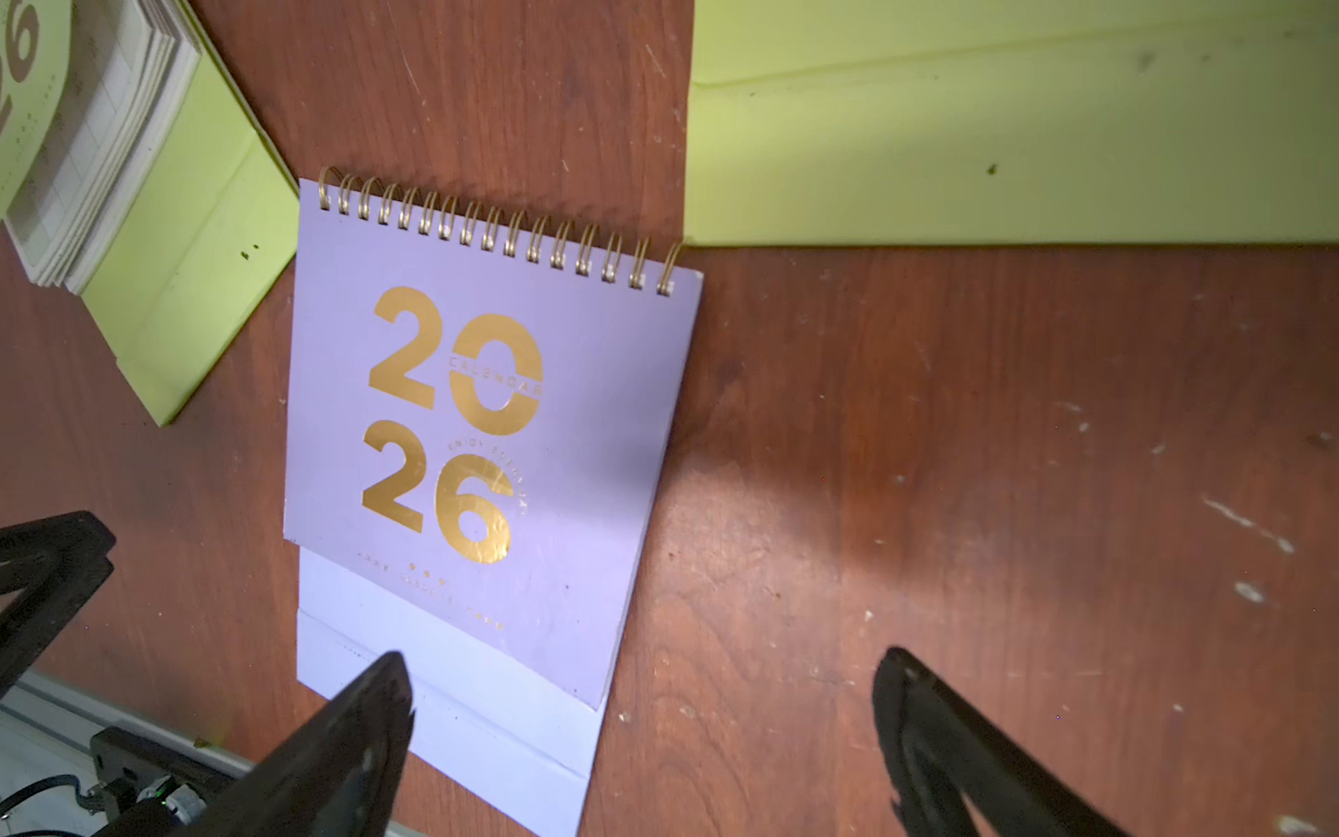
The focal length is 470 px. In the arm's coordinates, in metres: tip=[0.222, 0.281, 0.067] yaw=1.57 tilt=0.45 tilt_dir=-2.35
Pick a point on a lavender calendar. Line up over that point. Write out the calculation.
Lavender calendar: pixel (485, 373)
Going straight down, the gripper lands at: (710, 555)
Gap right in the picture: about -0.075 m
Gap up in the picture: about 0.052 m
Picture right, in the arm's axes = (cos(yaw), sin(yaw)) = (cos(1.57), sin(1.57)) = (0.001, 1.000)
Picture up, in the arm's axes = (-sin(yaw), cos(yaw)) = (-1.000, 0.001)
Move = gap right * picture right + gap up * picture up = -0.075 * (0.001, 1.000) + 0.052 * (-1.000, 0.001) = (-0.052, -0.075) m
Target = tip + move = (0.222, 0.281) + (-0.052, -0.075) = (0.170, 0.206) m
Distance to move = sqrt((-0.052)^2 + (-0.075)^2) = 0.091 m
Lined up to begin with (within 0.02 m)? 0.091 >= 0.02, so no
